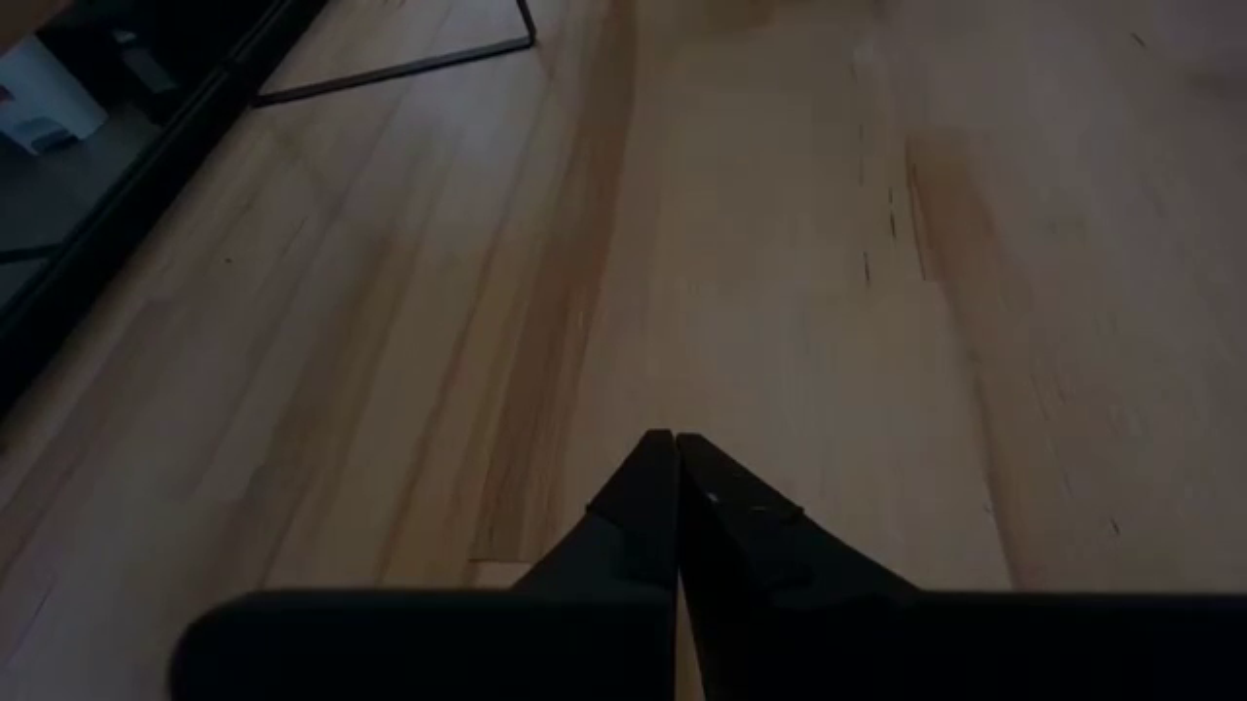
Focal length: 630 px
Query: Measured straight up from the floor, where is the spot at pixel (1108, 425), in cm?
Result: 0.0cm
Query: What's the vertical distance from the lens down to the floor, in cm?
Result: 16.1cm
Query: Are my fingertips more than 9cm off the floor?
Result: no
